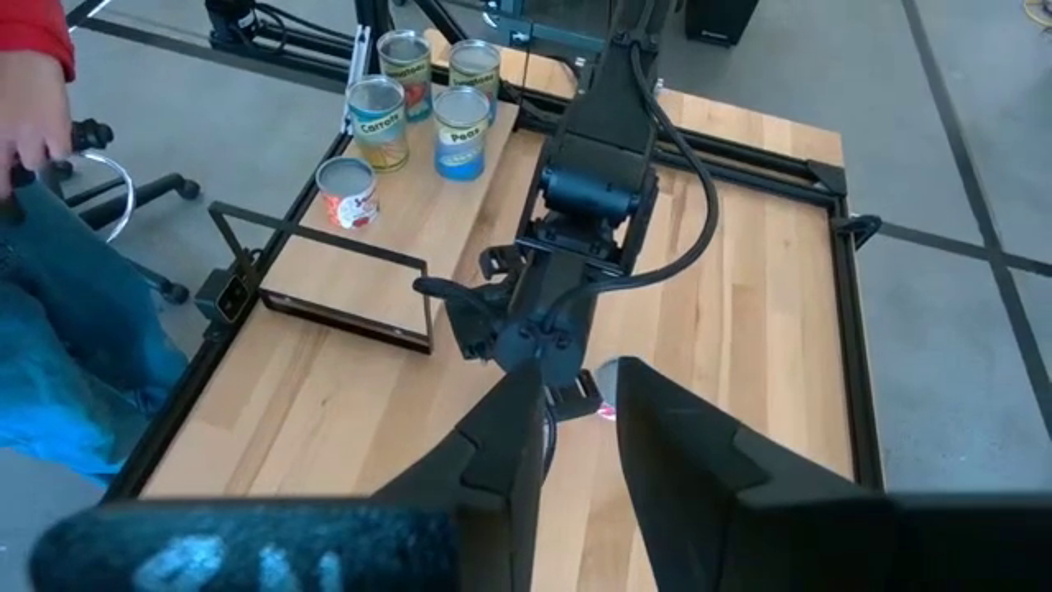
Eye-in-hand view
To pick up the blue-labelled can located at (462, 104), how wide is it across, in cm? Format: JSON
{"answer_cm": 5.8}
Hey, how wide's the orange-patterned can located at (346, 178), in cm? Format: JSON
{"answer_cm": 6.1}
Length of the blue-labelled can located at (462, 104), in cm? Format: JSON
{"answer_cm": 11.4}
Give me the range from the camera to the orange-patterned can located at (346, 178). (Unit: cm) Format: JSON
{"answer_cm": 61.8}
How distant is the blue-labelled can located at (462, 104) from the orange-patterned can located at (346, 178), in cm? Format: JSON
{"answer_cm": 16.5}
